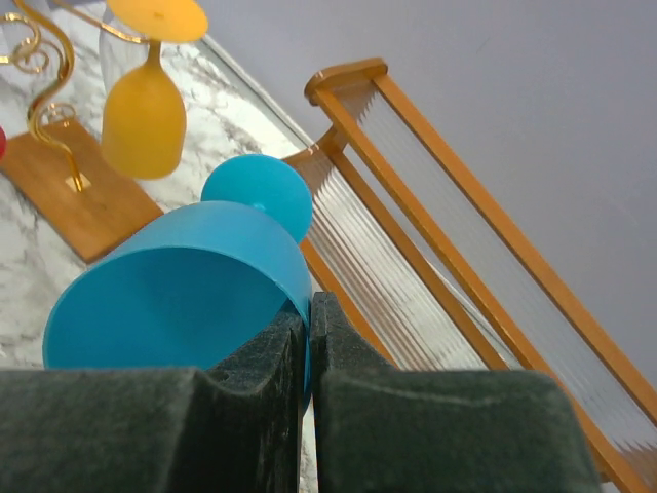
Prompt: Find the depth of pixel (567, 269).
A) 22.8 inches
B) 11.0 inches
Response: A

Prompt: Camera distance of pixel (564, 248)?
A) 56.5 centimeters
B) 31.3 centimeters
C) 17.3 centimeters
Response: A

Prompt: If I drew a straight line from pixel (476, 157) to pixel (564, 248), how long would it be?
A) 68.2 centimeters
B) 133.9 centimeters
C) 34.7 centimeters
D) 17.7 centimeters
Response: D

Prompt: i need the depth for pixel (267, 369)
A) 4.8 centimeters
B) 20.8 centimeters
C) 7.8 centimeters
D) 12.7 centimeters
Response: C

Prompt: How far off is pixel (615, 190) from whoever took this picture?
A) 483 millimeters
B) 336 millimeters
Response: A

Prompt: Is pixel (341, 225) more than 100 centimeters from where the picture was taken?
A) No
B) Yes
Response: A

